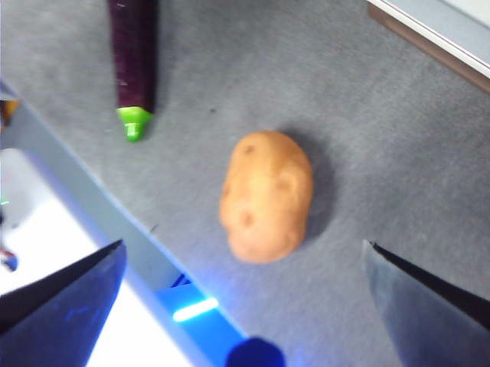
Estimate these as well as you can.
Seen from the wrist camera, the potato at (x=268, y=187) is offset from the fingertips by 1.1 cm to the right.
